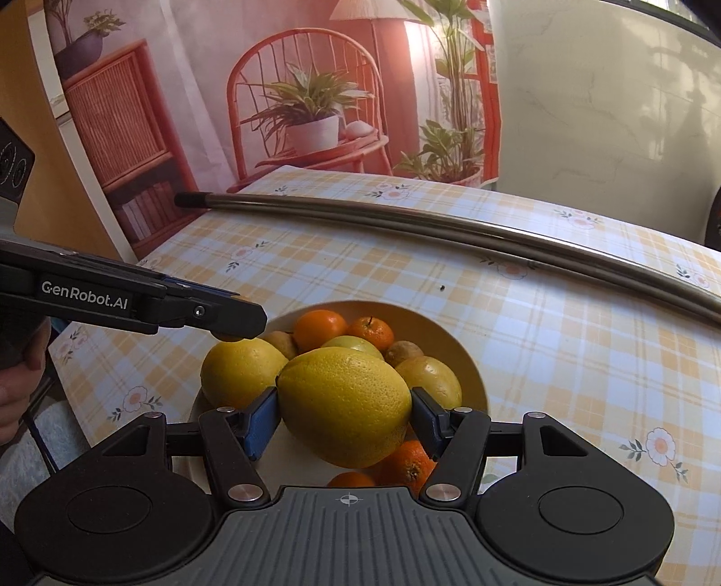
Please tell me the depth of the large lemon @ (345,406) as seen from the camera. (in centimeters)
Approximately 11cm.
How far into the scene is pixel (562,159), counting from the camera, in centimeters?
It's 102cm away.
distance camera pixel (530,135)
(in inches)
I'd say 41in.
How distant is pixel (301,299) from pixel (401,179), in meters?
Around 0.31m, point to point.
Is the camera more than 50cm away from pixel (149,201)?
Yes
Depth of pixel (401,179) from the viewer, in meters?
Its depth is about 0.51m.
